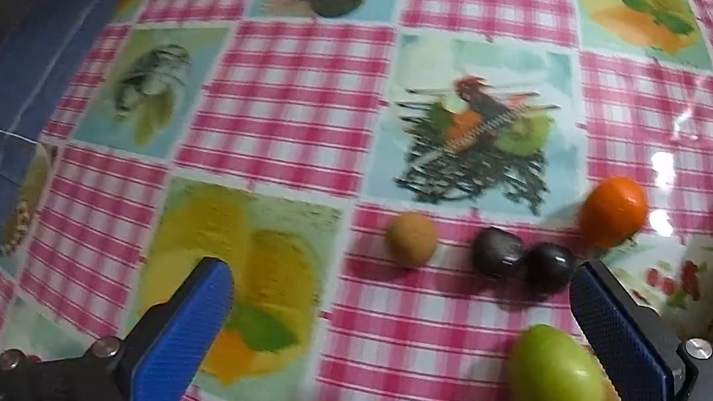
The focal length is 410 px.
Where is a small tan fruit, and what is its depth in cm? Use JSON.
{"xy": [412, 236], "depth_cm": 18.0}
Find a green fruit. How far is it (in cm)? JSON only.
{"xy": [557, 380], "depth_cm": 13.1}
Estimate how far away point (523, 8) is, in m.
0.273
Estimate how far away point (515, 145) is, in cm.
22.3
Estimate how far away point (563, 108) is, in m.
0.231
